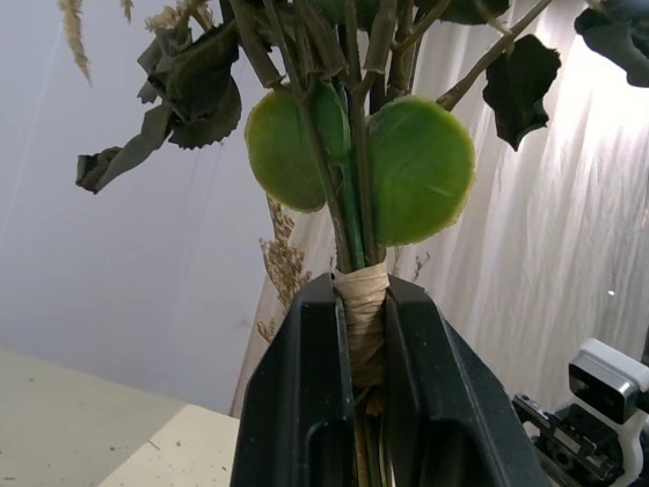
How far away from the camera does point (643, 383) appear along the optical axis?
0.28m

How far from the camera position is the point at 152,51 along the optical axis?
0.359ft

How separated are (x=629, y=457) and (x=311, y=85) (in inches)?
13.14

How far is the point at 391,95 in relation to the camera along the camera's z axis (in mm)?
92

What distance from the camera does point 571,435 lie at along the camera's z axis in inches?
12.39

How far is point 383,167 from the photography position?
87 millimetres

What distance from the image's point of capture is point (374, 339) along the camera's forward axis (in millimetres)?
86

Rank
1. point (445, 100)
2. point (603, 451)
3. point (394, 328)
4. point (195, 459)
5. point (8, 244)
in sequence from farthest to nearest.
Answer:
point (8, 244)
point (195, 459)
point (603, 451)
point (445, 100)
point (394, 328)

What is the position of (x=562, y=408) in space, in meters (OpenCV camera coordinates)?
(0.171, 0.119, 0.326)

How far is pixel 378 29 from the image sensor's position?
0.286ft

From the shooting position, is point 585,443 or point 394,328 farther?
point 585,443

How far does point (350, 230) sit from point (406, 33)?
41mm

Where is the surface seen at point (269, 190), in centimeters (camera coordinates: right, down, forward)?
(-1.1, -1.1, 9.5)

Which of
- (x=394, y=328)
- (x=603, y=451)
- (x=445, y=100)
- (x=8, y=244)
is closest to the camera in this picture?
(x=394, y=328)

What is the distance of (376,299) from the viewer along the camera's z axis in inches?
3.42

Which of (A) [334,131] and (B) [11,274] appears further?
(B) [11,274]

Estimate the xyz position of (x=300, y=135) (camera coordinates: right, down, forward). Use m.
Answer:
(-0.005, -0.021, 0.088)

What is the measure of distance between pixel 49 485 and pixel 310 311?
0.49m

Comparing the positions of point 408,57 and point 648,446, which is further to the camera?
point 648,446

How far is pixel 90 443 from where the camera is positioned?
20.45 inches

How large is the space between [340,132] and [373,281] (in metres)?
0.03
